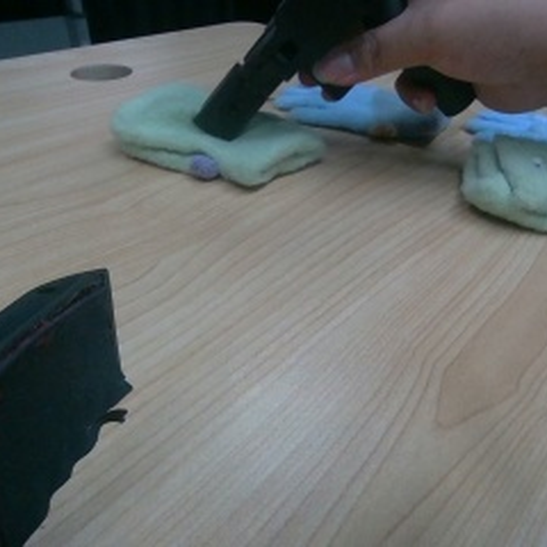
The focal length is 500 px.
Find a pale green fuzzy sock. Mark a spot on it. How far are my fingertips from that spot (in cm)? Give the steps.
Where the fingertips would meet: pixel (354, 306), depth: about 11.4 cm
Pale green fuzzy sock: pixel (160, 135), depth: about 27.6 cm
Ahead = object depth - fingertip depth = 27.6 - 11.4 = 16.2 cm
Right of the fingertips: about -9.4 cm
Down from the fingertips: about -8.5 cm
Straight-line distance = sqrt(ahead^2 + right^2 + down^2) = sqrt(16.2^2 + (-9.4)^2 + (-8.5)^2) = 20.6 cm
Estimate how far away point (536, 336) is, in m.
0.188
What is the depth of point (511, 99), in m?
0.244
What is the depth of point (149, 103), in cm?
29.4
